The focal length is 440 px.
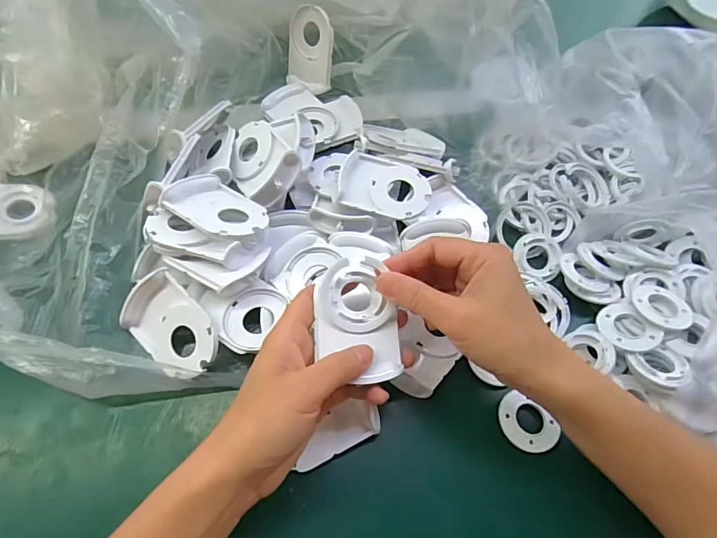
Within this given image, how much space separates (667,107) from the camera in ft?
1.309

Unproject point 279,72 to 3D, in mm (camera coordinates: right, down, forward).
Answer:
(-90, -224, 499)

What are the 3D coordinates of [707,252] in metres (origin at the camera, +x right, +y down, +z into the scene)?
(0.265, -0.013, 0.332)

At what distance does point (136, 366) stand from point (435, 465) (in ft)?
0.731

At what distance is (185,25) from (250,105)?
4.47 inches

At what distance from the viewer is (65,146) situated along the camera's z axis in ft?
1.259

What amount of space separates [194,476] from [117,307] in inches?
6.66

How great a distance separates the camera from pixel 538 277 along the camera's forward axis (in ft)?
1.253

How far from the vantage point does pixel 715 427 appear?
31.5 cm

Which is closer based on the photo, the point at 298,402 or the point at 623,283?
the point at 298,402

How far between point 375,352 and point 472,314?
2.77 inches

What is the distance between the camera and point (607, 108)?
430 millimetres

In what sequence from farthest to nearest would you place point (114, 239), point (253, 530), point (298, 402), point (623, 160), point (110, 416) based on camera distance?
point (623, 160)
point (114, 239)
point (110, 416)
point (253, 530)
point (298, 402)

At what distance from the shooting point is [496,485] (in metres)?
0.310

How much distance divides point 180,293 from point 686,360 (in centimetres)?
37.5

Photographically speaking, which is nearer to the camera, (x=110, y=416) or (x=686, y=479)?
(x=686, y=479)

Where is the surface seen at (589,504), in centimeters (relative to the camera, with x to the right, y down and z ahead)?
(15.8, 16.1, 29.9)

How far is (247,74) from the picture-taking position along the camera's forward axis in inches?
17.55

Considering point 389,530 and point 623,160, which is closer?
point 389,530

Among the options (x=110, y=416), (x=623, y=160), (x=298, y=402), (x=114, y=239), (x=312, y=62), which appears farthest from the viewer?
(x=312, y=62)

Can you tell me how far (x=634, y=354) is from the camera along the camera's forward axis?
0.327 m

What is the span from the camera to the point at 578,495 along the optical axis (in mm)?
302

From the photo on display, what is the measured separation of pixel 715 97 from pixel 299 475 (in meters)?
0.466
